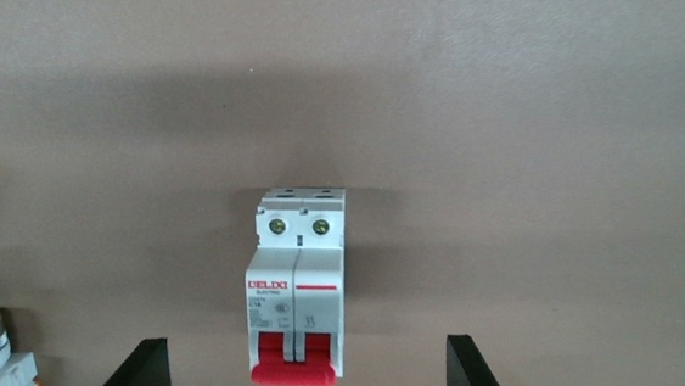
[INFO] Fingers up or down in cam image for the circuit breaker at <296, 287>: up
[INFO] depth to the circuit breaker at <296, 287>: 17.9 cm
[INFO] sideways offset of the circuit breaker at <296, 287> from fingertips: 0.5 cm left
